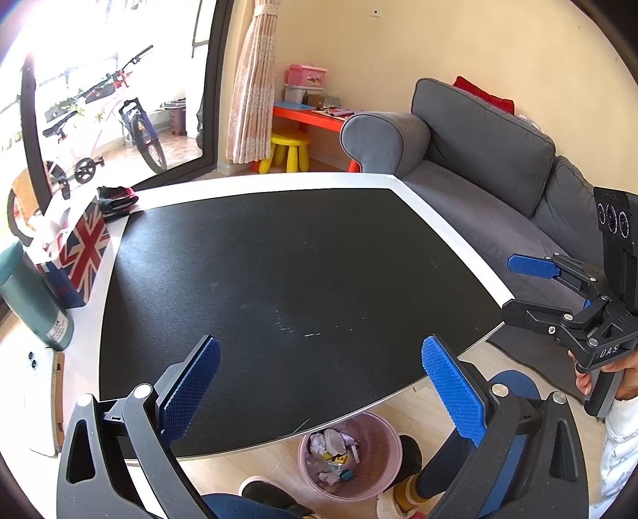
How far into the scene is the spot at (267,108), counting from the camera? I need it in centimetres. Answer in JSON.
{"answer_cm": 114.6}
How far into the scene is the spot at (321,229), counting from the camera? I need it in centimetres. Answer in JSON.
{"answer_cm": 44.0}
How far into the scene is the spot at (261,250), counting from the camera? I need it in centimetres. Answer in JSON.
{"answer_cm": 37.5}
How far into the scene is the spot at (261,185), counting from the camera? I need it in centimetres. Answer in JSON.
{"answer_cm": 52.4}
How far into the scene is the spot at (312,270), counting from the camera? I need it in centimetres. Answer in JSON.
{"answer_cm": 36.5}
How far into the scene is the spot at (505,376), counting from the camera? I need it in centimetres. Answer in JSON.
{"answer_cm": 28.9}
